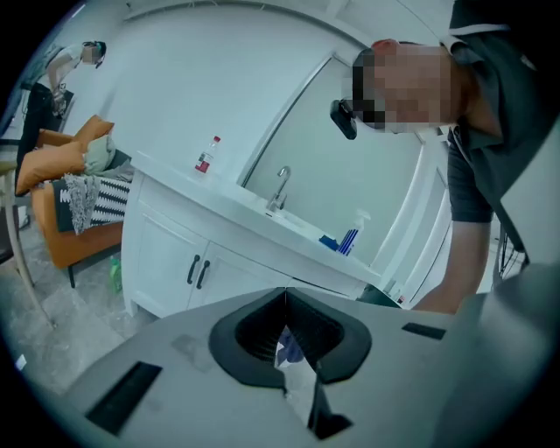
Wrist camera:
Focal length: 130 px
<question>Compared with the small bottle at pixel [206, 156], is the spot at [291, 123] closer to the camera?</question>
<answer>no</answer>
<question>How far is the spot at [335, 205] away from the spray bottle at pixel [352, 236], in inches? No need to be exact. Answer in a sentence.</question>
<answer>The 3D distance between the spot at [335, 205] and the spray bottle at pixel [352, 236] comes to 22 in.</answer>
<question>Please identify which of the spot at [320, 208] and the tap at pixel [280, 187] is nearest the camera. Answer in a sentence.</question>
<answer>Out of the spot at [320, 208] and the tap at pixel [280, 187], closest to the camera is the tap at pixel [280, 187].</answer>
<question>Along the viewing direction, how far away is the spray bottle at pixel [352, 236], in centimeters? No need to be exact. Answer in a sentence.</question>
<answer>Measured from the camera, the spray bottle at pixel [352, 236] is 57 cm away.</answer>
